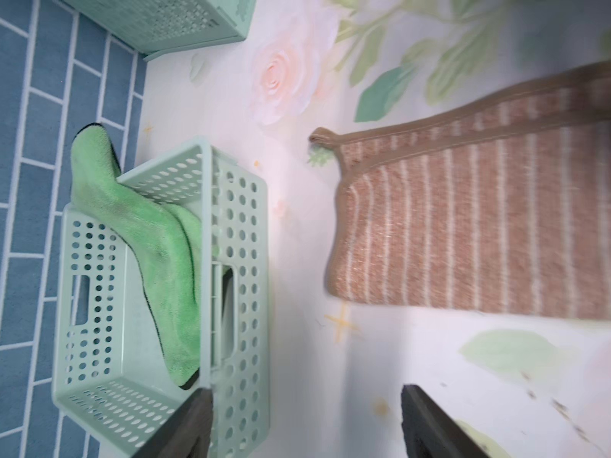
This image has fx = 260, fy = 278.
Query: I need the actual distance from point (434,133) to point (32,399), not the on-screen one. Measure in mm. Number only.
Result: 567
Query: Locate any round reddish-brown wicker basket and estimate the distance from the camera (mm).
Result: can't see any round reddish-brown wicker basket
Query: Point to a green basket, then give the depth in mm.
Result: (241,245), 221 mm
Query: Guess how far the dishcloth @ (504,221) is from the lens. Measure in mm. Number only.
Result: 155
